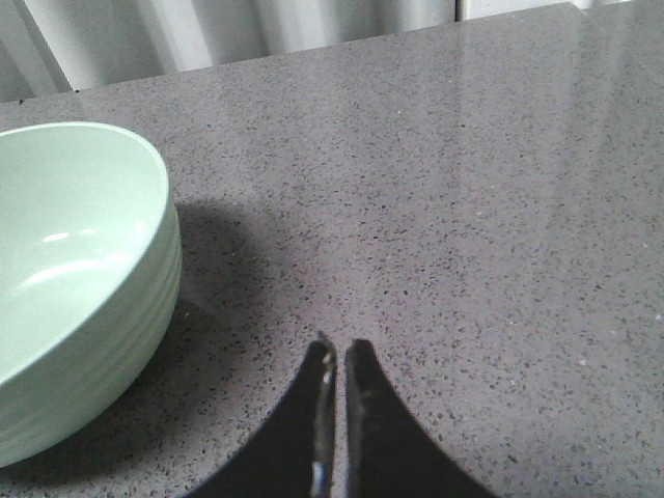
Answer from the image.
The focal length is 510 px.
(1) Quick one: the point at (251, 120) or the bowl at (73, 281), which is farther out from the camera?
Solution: The point at (251, 120).
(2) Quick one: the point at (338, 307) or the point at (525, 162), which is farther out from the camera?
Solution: The point at (525, 162).
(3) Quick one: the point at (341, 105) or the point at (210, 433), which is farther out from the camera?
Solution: The point at (341, 105).
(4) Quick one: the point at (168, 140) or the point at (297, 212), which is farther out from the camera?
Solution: The point at (168, 140).
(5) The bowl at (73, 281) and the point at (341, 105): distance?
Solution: 10.3 inches.
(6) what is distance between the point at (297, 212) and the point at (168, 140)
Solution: 6.7 inches.
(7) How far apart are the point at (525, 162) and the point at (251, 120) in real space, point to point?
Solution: 9.4 inches.
